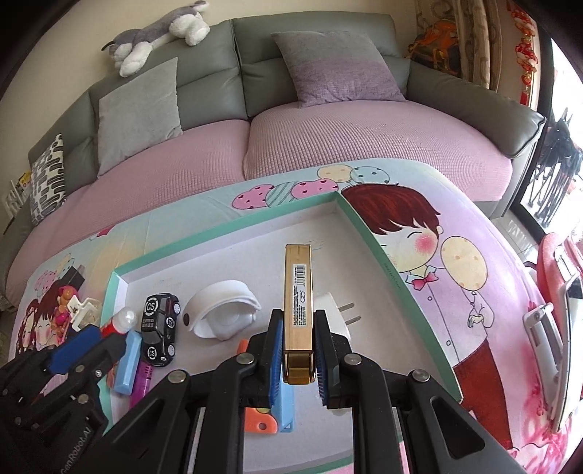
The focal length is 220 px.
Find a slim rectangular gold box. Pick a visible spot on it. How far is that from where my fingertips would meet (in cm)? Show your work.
Where the fingertips would meet: pixel (297, 319), depth ≈ 12.9 cm
Slim rectangular gold box: pixel (298, 310), depth ≈ 10.9 cm
Forward = object depth - fingertip depth = 10.9 - 12.9 = -2.0 cm
Right of the fingertips ≈ 0.0 cm
Down from the fingertips ≈ -1.0 cm
Distance = √(forward² + right² + down²) = √((-2.0)² + 0.0² + (-1.0)²) = 2.2 cm
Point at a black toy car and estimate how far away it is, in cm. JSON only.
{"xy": [160, 308], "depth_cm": 17.5}
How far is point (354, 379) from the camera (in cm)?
7.0
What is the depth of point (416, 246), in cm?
20.6
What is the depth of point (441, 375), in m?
0.121
